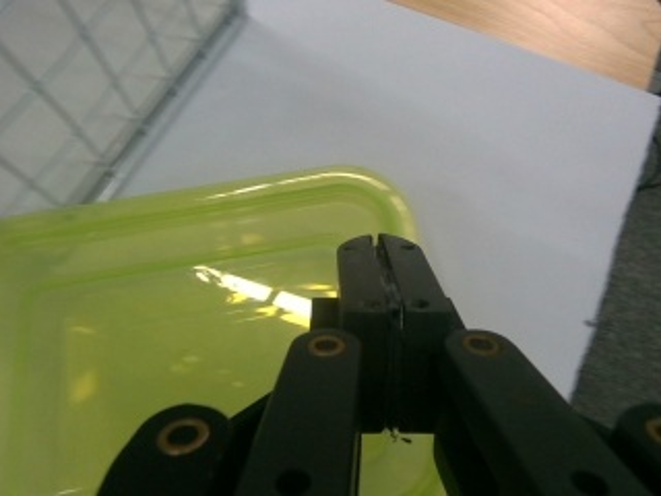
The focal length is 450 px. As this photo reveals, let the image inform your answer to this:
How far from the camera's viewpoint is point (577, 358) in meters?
0.177

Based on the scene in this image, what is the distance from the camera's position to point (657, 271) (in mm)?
846

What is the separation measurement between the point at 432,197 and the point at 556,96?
8.8 cm

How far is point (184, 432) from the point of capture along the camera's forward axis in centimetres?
5.8

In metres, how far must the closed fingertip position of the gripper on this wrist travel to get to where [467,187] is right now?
0.114

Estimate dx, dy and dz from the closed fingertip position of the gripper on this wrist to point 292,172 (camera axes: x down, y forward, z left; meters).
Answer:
(-0.043, 0.094, 0.028)

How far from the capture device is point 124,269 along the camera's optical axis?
180 millimetres

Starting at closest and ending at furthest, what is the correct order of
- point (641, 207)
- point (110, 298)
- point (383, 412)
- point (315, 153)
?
point (383, 412) < point (110, 298) < point (315, 153) < point (641, 207)

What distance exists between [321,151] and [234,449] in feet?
0.562

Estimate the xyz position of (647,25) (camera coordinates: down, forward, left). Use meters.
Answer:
(-0.126, 0.251, -0.181)

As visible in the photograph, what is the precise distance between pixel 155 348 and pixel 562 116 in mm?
214

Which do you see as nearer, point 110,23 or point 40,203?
point 40,203

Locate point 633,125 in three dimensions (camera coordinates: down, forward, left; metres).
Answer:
(-0.060, 0.216, -0.148)

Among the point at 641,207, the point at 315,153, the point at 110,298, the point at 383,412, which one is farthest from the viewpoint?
the point at 641,207

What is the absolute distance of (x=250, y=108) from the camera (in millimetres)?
221

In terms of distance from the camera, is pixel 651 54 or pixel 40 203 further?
pixel 651 54

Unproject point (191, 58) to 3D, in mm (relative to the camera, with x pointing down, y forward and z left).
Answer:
(-95, 225, 70)

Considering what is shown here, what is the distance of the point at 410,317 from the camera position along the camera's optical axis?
0.078 m

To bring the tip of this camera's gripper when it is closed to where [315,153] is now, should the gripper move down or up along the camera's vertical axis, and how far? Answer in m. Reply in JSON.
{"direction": "up", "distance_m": 0.053}

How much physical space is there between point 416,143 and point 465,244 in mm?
55

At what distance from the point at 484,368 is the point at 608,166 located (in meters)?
0.187

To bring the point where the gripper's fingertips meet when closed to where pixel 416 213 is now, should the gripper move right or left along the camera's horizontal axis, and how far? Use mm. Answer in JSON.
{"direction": "right", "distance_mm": 28}

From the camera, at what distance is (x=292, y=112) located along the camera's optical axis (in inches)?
8.69

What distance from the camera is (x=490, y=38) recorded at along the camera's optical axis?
238 millimetres

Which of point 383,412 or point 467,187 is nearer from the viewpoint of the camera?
point 383,412

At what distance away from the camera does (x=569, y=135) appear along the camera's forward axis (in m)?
0.214
